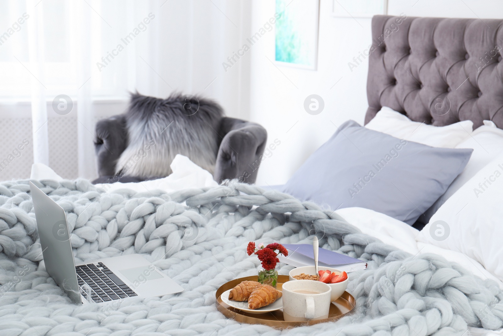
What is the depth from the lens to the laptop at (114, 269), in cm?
94.4
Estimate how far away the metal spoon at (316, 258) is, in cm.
93.1
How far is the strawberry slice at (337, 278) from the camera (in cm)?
89.0
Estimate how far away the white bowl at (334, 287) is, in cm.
88.2
